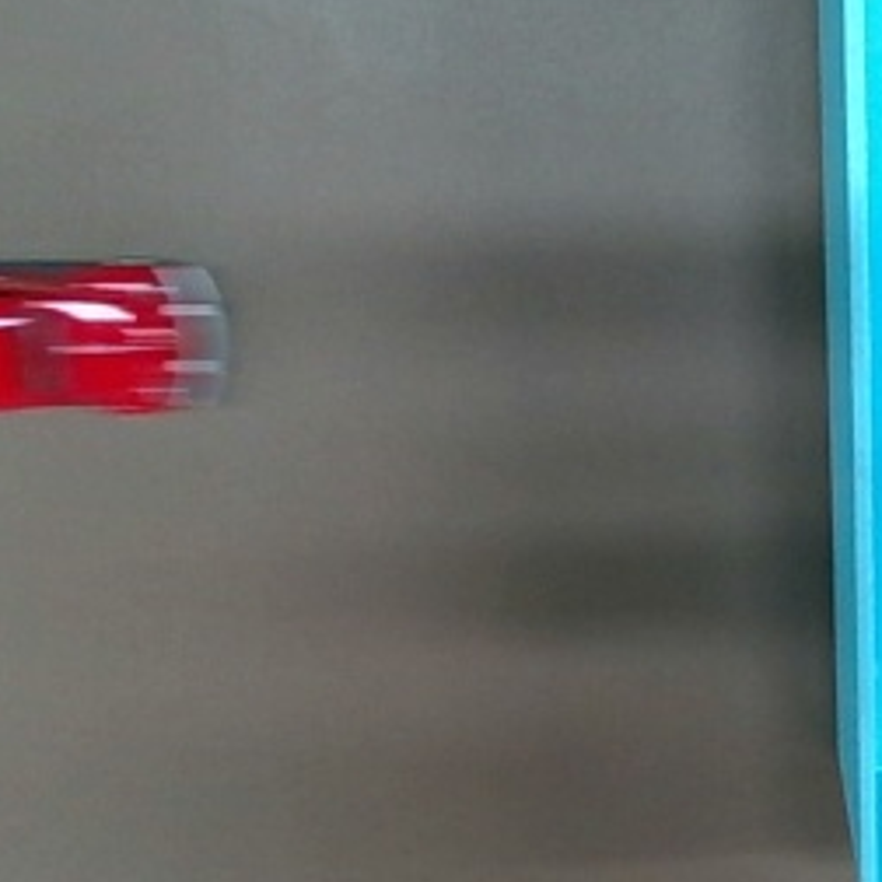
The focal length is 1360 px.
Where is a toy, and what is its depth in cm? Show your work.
Position in the image: (19, 341)
Endpoints: (14, 264), (14, 411)
Size in the image = 411 - 264 = 147 px
True size ≈ 4.5 cm
Depth = focal length * true size / size in the image = 1360 * 4.5 / 147 = 41.6 cm
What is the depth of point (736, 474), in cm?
43.4
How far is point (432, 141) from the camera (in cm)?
40.0
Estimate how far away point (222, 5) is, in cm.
38.7
